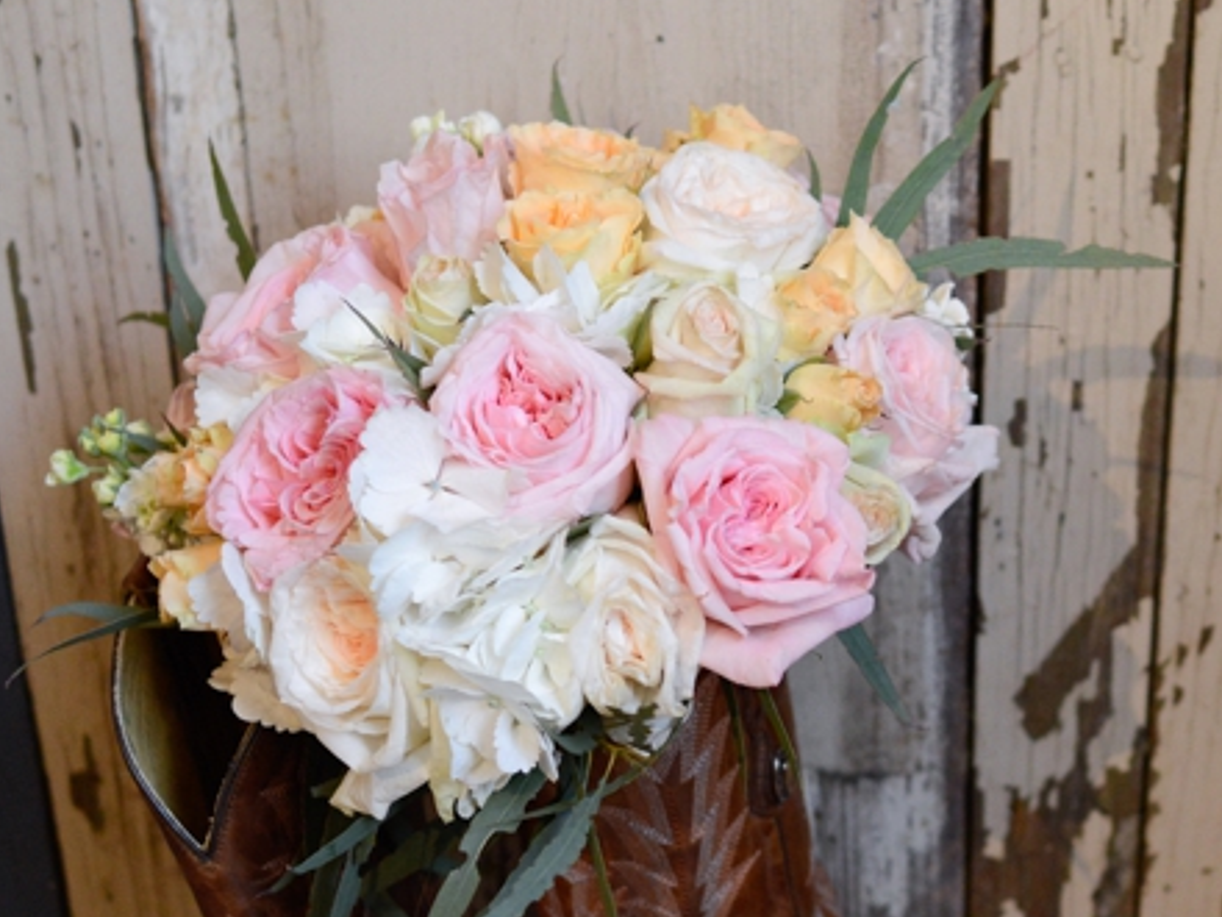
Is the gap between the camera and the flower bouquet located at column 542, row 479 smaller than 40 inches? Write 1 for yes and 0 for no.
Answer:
1
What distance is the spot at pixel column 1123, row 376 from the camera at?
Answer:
37.8 inches
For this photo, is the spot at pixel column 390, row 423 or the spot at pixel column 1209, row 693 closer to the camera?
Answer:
the spot at pixel column 390, row 423
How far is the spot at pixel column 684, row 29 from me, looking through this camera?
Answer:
35.8 inches
